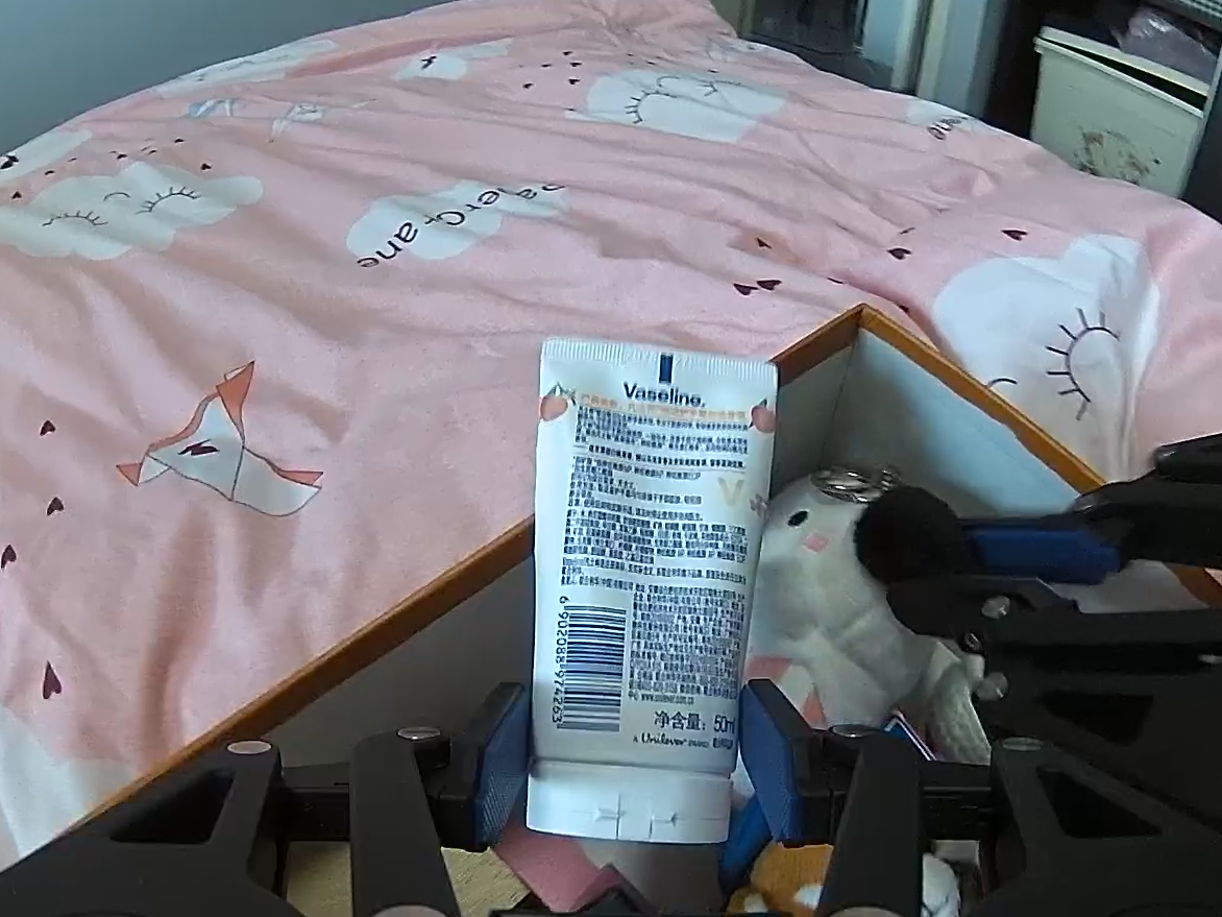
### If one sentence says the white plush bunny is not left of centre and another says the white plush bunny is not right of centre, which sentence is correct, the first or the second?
The first.

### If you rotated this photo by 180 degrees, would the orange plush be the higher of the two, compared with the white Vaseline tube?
Yes.

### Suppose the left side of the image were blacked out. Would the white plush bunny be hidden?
No.

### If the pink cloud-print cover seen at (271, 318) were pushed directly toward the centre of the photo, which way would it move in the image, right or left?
Right.

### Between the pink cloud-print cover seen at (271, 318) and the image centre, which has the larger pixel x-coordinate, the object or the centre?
The centre.

